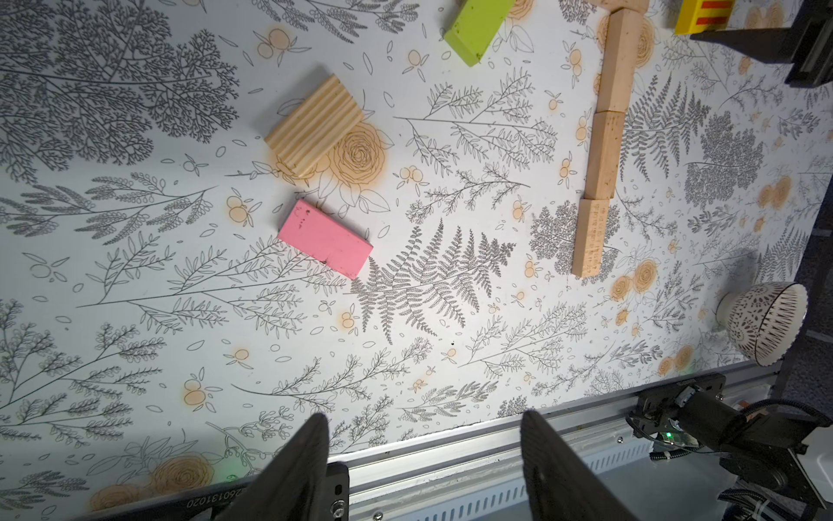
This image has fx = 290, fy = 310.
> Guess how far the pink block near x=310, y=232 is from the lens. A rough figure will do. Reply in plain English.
Estimated at 0.20 metres.
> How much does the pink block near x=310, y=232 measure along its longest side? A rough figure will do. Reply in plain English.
Approximately 0.06 metres.
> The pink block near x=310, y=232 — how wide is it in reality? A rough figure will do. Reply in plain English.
It measures about 0.03 metres.
